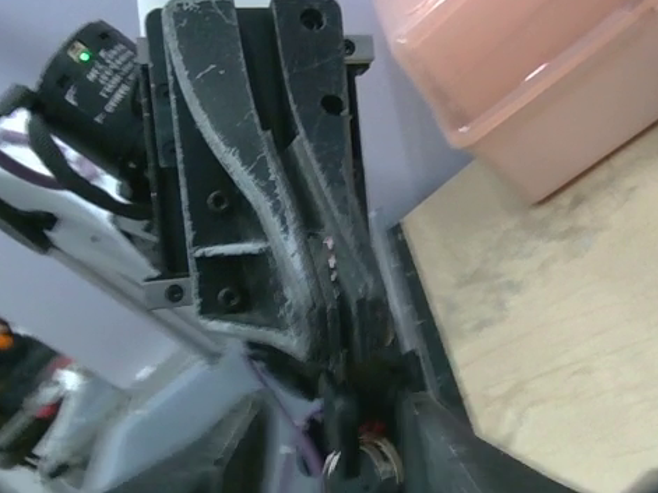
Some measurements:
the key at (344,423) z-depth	13.2 centimetres
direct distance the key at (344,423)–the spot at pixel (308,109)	9.2 centimetres
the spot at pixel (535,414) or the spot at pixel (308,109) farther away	The spot at pixel (535,414)
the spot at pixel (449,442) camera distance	9.2 centimetres
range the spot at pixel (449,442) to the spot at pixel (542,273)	44.9 centimetres
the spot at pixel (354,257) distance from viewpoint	13.7 centimetres
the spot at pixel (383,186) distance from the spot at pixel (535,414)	40.7 centimetres
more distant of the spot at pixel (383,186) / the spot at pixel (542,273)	The spot at pixel (383,186)
